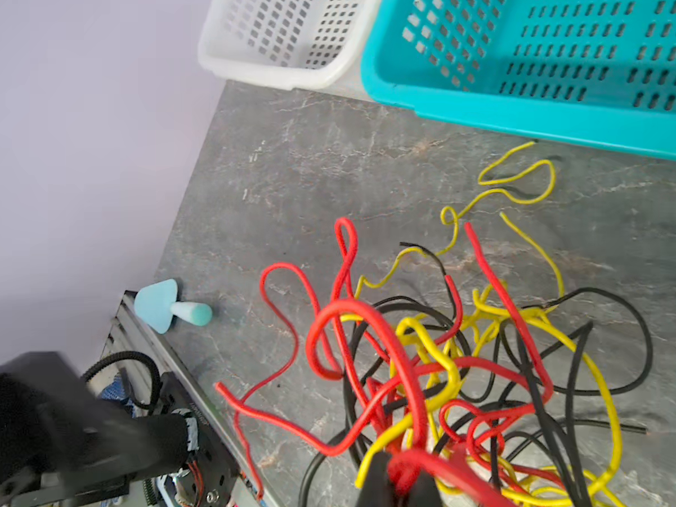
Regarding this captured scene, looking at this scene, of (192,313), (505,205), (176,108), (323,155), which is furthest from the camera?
(176,108)

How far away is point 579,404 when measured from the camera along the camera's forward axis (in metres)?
0.216

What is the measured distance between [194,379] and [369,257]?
31.0cm

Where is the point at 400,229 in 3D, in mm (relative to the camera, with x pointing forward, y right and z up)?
(339, 59, 21)

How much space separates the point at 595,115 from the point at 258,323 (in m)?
0.387

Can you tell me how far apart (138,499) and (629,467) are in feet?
1.922

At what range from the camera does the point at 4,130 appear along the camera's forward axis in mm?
557

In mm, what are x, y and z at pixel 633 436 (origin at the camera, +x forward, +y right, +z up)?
(194, 170, -100)

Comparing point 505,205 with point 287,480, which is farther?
point 287,480

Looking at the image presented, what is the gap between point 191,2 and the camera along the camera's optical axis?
24.76 inches

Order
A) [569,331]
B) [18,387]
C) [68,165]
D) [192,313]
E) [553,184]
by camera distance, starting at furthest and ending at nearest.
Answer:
1. [68,165]
2. [192,313]
3. [553,184]
4. [569,331]
5. [18,387]

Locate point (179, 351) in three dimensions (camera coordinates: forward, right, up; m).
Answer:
(0.560, -0.211, -0.127)

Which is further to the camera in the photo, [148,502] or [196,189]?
[196,189]

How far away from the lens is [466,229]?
285 mm

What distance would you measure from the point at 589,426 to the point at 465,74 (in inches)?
9.88

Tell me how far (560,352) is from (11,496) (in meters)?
0.306

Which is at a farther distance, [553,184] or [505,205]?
[505,205]

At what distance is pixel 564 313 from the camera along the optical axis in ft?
0.757

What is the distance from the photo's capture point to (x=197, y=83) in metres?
0.669

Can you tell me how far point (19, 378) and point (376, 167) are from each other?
11.32 inches

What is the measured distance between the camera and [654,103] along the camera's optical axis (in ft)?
0.710

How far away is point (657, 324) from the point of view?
0.641 ft

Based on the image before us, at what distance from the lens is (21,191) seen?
1.926ft
